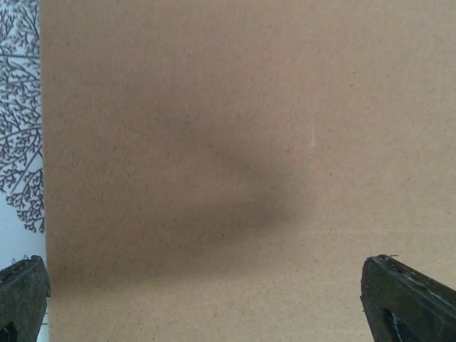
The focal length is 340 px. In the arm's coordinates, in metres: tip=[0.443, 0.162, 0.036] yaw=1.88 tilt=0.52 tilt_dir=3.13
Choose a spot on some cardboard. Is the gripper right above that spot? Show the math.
Cardboard: at (285, 105)
Going straight down, the gripper lands at: (191, 256)
Error right in the image ≈ 0.036 m
Error up in the image ≈ 0.054 m
Image right, in the arm's axes = (cos(yaw), sin(yaw)) = (cos(1.88), sin(1.88)) = (-0.304, 0.953)
Image up, in the arm's axes = (-sin(yaw), cos(yaw)) = (-0.953, -0.304)
Move = error right × image right + error up × image up = 0.036 × (-0.304, 0.953) + 0.054 × (-0.953, -0.304) = (-0.062, 0.018) m
New position = tip + move = (0.443, 0.162) + (-0.062, 0.018) = (0.381, 0.180) m
Length of the move = √((-0.062)² + 0.018²) = 0.065 m
Lined up (within 0.02 m)? 0.065 ≥ 0.02, so no
